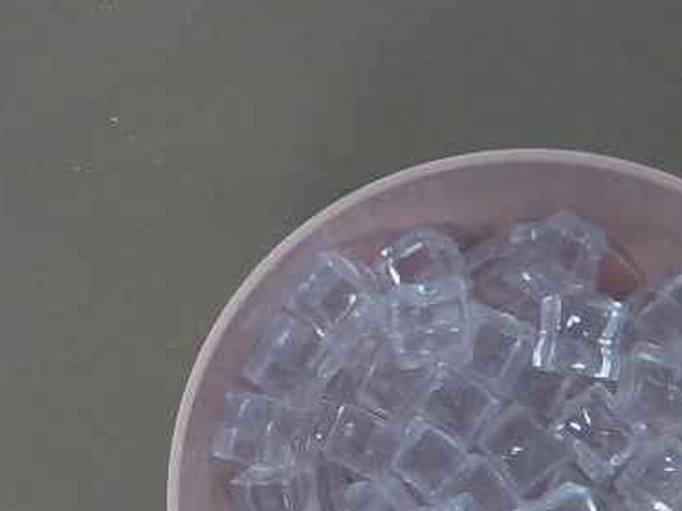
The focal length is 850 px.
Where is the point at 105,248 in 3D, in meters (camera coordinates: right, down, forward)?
(-0.096, -0.003, 0.344)

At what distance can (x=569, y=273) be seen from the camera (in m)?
0.273

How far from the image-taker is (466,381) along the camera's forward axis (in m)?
0.275

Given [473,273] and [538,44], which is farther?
[538,44]

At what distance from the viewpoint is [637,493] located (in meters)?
0.270

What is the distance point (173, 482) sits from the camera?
23.7 centimetres

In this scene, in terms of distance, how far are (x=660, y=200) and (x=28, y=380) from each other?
248mm

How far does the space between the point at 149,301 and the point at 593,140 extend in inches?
7.21

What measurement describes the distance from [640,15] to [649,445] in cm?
16.4

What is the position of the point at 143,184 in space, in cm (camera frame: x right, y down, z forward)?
(-8.0, -2.9, 34.4)

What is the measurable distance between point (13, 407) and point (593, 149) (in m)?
0.252

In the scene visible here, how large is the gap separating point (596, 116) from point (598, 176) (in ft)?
0.345

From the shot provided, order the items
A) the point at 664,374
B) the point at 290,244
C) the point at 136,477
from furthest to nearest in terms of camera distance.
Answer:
1. the point at 136,477
2. the point at 664,374
3. the point at 290,244

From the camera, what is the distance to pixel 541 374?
27.4 centimetres

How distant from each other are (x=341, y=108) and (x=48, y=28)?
12.6 cm

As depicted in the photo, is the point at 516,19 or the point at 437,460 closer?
the point at 437,460

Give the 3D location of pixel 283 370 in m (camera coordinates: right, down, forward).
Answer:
(-0.018, 0.037, 0.269)

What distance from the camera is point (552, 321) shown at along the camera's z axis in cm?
27.1

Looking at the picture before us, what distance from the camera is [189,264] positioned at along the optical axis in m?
0.342

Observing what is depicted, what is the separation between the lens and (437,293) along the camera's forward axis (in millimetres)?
271

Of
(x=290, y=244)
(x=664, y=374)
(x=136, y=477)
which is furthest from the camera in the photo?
(x=136, y=477)

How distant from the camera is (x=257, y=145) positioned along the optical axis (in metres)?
0.343

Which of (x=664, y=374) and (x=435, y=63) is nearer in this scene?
(x=664, y=374)
